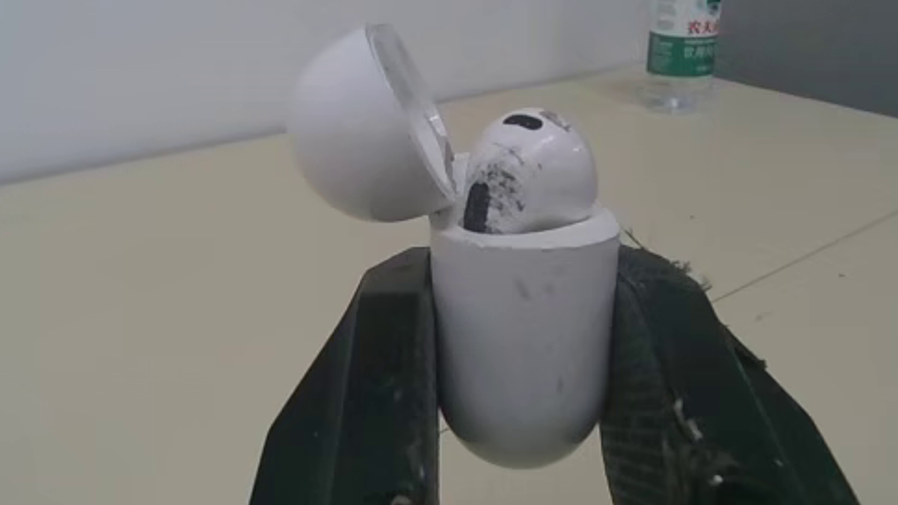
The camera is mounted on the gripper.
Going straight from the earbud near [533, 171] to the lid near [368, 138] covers 1.7 cm.
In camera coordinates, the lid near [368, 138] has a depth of 7.2 cm.
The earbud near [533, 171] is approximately 1.3 cm in width.
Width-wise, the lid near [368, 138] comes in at 1.6 cm.
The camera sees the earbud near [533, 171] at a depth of 7.5 cm.
